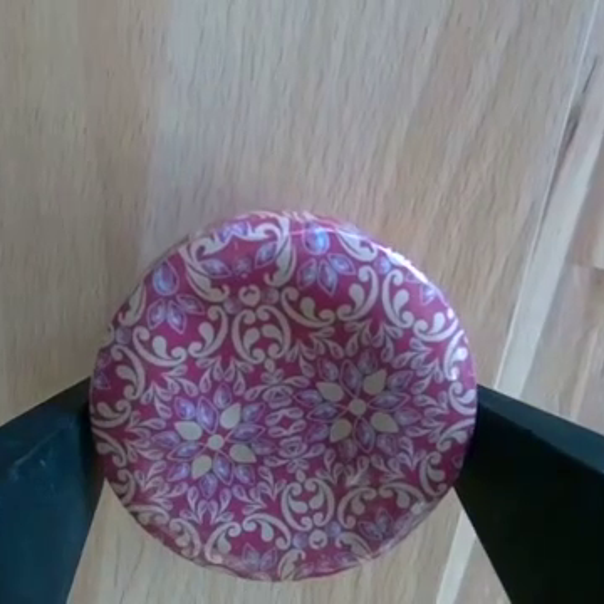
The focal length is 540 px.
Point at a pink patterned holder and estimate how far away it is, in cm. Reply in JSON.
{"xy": [282, 385], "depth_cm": 8.3}
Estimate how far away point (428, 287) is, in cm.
8.0
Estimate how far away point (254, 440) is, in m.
0.09
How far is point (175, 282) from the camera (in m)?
0.08
